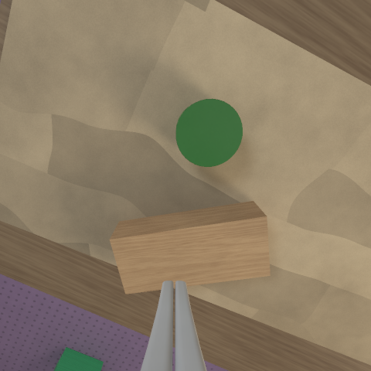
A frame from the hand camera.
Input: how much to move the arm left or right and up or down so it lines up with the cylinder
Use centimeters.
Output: The offset is 2.2 cm to the right and 6.6 cm up.
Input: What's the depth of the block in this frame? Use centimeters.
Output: 17.5 cm, roughly.
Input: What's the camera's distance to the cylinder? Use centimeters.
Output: About 15.1 cm from the camera.
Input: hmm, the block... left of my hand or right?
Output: I'm going with right.
